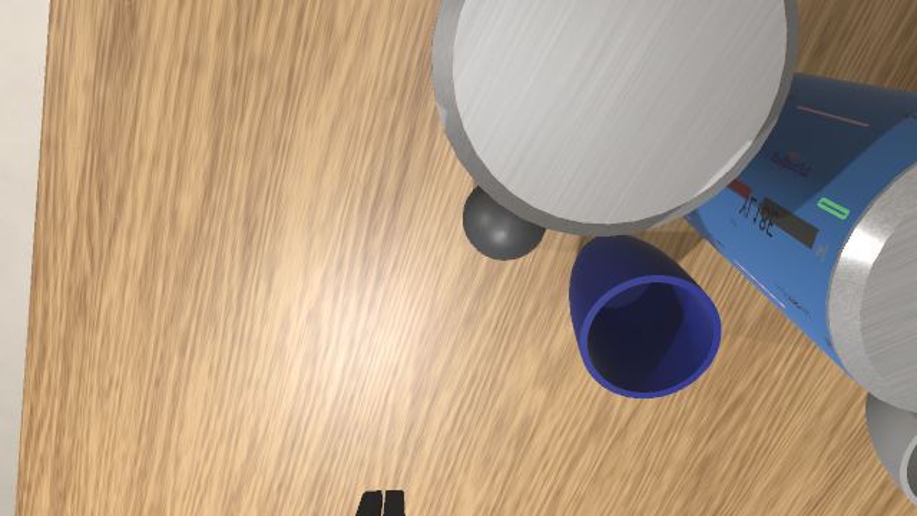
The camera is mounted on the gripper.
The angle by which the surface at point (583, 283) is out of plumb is 3 deg.
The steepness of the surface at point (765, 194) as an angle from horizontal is 90 deg.
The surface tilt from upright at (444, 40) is 45 deg.
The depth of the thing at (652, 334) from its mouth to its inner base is 5.3cm.
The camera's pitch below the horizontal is 68 deg.
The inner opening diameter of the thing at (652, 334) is 4.0cm.
